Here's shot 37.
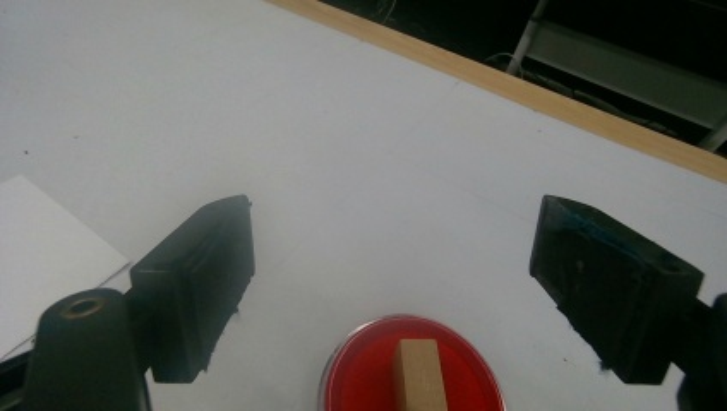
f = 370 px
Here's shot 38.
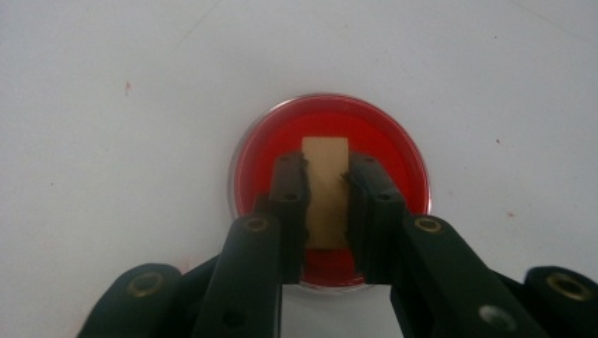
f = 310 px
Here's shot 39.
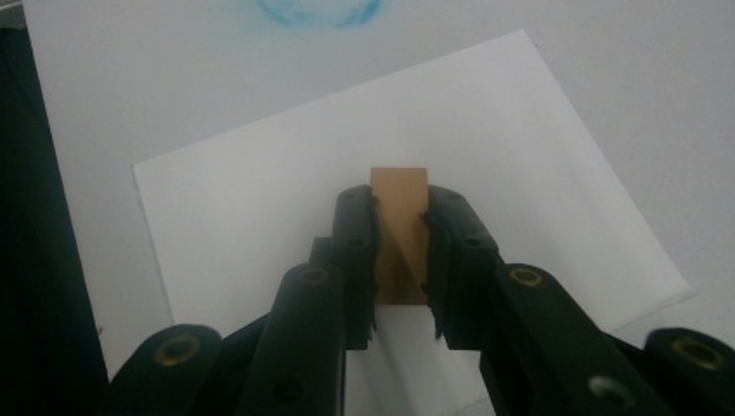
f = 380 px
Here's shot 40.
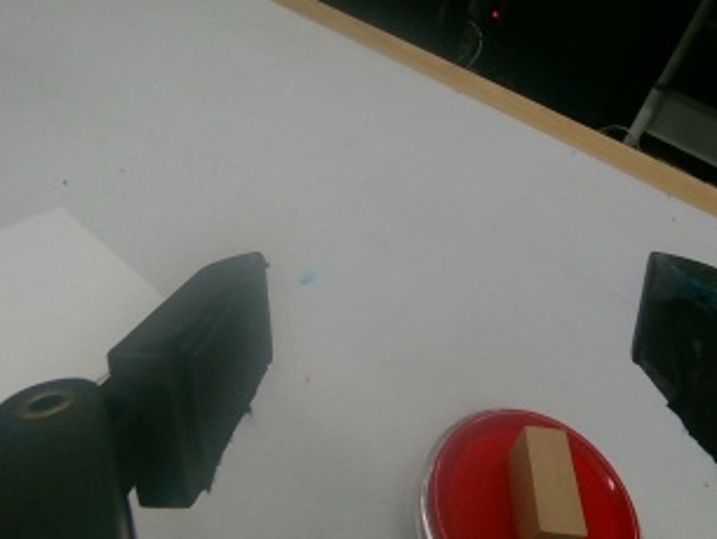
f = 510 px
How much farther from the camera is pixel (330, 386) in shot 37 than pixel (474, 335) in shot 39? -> 7.6 centimeters
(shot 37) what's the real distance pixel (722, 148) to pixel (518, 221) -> 169.7 centimeters
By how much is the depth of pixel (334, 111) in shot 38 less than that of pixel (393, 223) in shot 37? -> 11.2 centimeters
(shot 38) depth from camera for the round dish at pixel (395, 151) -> 12.6 centimeters
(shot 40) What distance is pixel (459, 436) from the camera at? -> 18.9 centimeters
